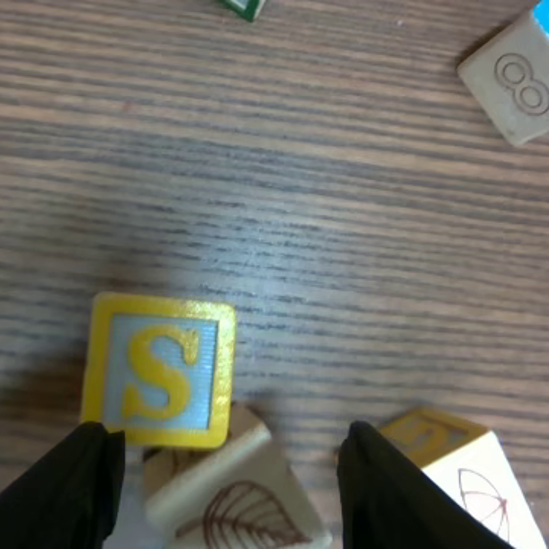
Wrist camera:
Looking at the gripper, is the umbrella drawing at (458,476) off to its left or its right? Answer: Right.
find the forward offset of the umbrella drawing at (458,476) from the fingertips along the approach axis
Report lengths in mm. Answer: 7 mm.
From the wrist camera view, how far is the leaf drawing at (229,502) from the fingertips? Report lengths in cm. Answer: 1.4 cm.
